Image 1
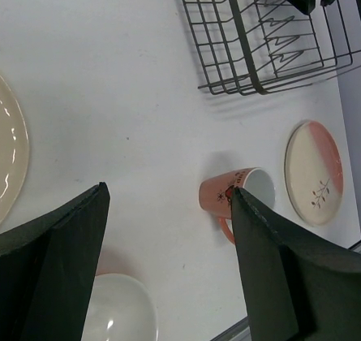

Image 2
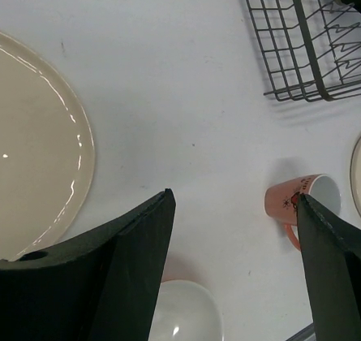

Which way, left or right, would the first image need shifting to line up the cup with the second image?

right

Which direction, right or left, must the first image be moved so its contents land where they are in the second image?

right

